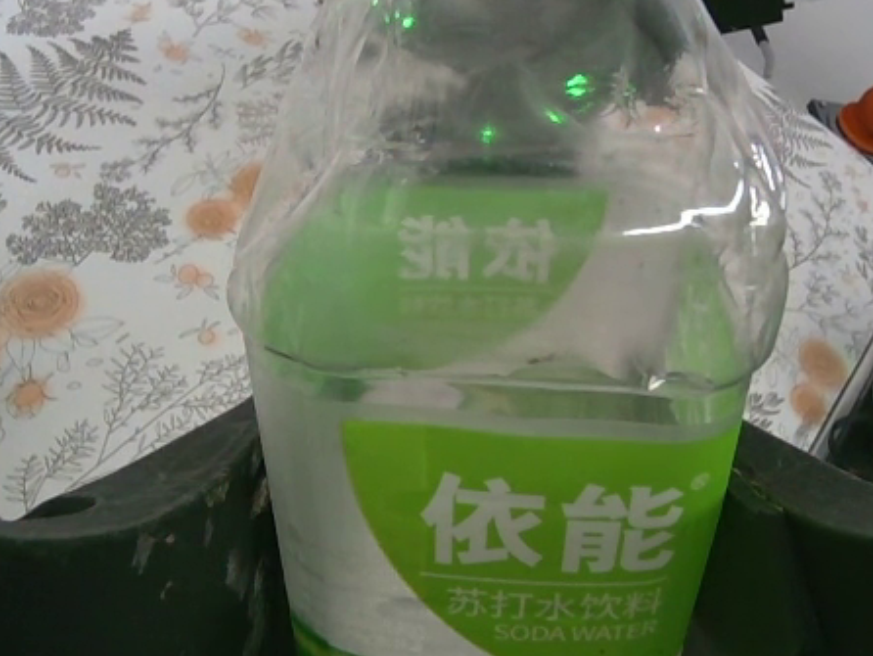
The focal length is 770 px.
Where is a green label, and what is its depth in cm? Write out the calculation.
Location: (558, 549)
Endpoints: (384, 552), (705, 558)
Apparent size = sqrt((705 - 384)**2 + (558 - 552)**2) = 321 px
Real size ~ 3.4 cm
Distance from the camera = focal length * real size / apparent size = 770 * 3.4 / 321 = 8.2 cm
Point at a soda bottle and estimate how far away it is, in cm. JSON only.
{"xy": [511, 273], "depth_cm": 6.8}
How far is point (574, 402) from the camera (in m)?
0.070
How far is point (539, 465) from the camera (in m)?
0.072
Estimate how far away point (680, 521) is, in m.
0.077
